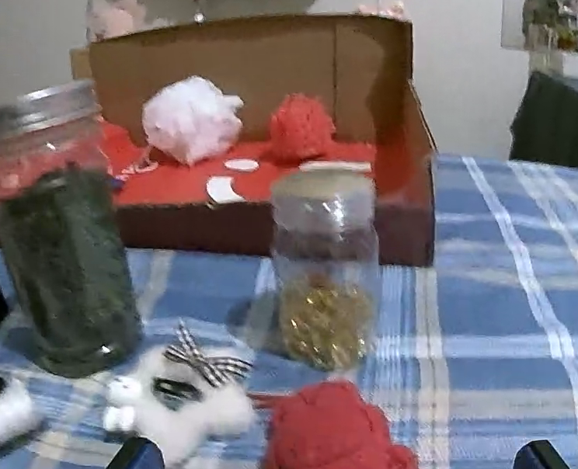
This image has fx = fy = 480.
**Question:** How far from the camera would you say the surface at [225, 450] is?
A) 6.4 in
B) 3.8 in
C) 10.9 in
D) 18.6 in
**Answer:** A

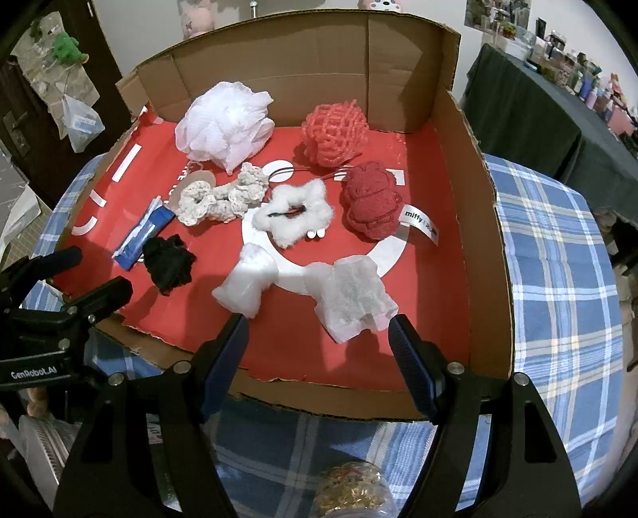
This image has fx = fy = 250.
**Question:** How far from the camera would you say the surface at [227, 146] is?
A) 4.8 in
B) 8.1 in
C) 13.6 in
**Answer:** B

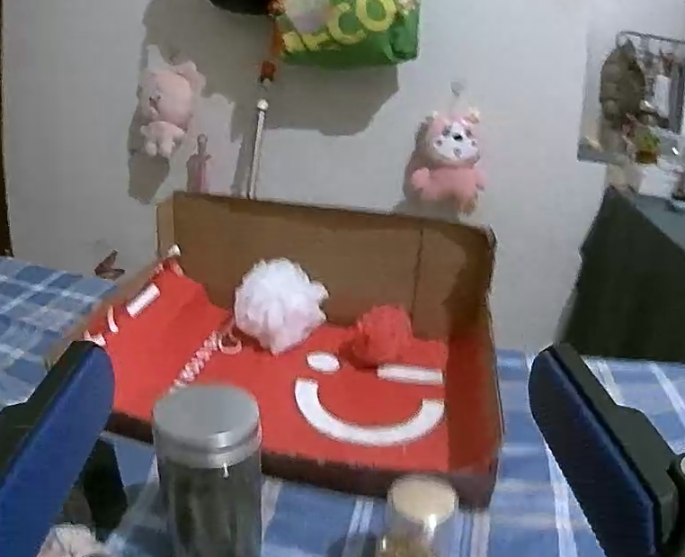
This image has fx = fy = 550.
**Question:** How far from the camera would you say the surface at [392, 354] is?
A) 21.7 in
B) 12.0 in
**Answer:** A

